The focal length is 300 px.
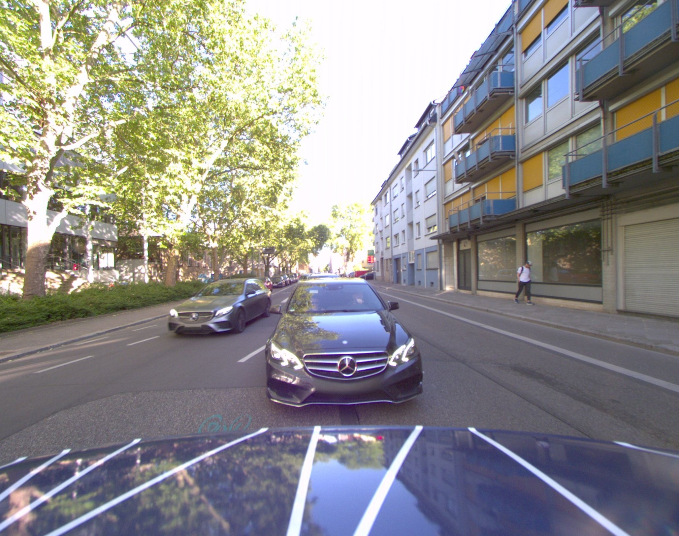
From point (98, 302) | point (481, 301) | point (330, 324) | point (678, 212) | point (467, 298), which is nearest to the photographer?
point (330, 324)

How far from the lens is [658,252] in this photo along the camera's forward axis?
848 cm

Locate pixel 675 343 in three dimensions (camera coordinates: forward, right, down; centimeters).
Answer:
(663, 683, 155)

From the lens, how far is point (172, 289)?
17.7 m

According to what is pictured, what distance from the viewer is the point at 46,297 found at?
10313mm

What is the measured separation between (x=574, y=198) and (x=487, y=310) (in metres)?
4.98

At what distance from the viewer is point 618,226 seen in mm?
9451

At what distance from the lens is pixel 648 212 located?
8676mm

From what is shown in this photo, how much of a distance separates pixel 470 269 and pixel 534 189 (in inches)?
245

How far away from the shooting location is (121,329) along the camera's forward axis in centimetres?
964

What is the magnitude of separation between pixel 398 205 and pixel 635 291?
86.0 ft

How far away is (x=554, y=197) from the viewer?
11917 mm

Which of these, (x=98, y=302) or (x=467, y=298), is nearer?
(x=98, y=302)

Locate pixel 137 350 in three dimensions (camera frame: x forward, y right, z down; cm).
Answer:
(684, -490, 199)

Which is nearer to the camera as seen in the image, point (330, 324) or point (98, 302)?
point (330, 324)

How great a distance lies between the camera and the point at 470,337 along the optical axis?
26.0ft

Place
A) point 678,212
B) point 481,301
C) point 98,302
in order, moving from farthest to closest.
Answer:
point 481,301 > point 98,302 > point 678,212

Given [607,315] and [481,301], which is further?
[481,301]

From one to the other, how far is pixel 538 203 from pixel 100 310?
18071 mm

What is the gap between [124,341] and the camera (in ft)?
26.3

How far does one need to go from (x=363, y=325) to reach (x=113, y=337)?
8756 millimetres

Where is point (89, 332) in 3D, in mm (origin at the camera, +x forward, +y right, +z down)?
(8907, -7966, 2055)

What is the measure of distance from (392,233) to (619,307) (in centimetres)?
2817
